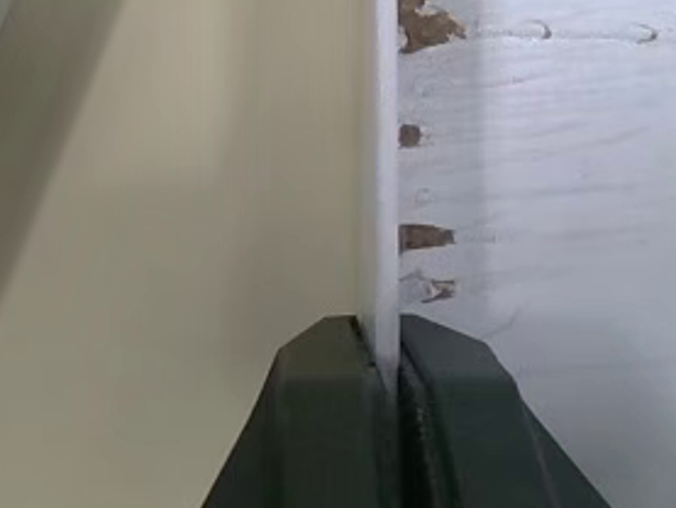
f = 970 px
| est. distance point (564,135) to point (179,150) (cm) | 4 |
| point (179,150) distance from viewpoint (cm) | 11 |
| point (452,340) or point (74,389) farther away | point (74,389) |
